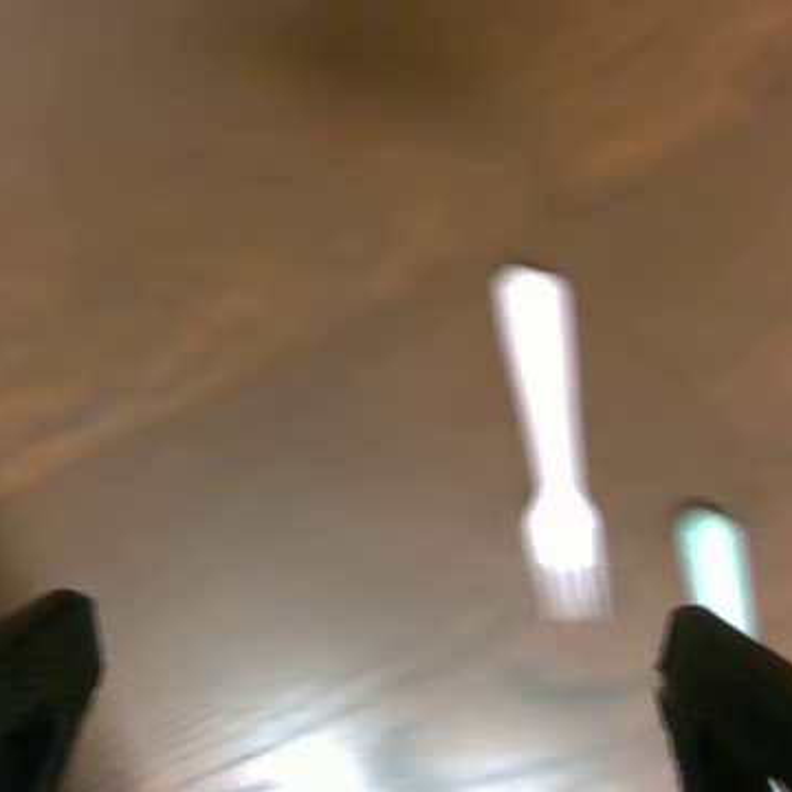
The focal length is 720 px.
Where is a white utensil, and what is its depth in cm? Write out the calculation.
Position in the image: (564, 531)
Opposite edges: (529, 267), (574, 616)
Apparent size = sqrt((574 - 529)^2 + (616 - 267)^2) = 352 px
Real size ≈ 16.3 cm
Depth = focal length * real size / apparent size = 720 * 16.3 / 352 = 33.3 cm
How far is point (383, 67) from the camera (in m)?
0.33
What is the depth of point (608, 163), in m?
0.33
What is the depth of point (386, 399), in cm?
33.0
